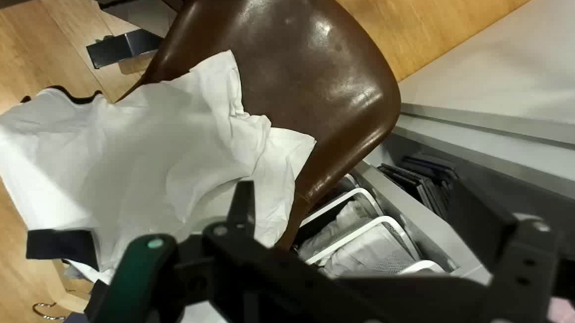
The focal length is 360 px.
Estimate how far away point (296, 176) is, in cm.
85.0
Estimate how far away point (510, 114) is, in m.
0.54
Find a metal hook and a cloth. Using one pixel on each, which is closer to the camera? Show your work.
Metal hook: pixel (40, 303), depth ≈ 141.6 cm
Cloth: pixel (124, 169), depth ≈ 54.7 cm
Comparison: 54.7 < 141.6
Answer: cloth
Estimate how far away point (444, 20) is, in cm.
126.8
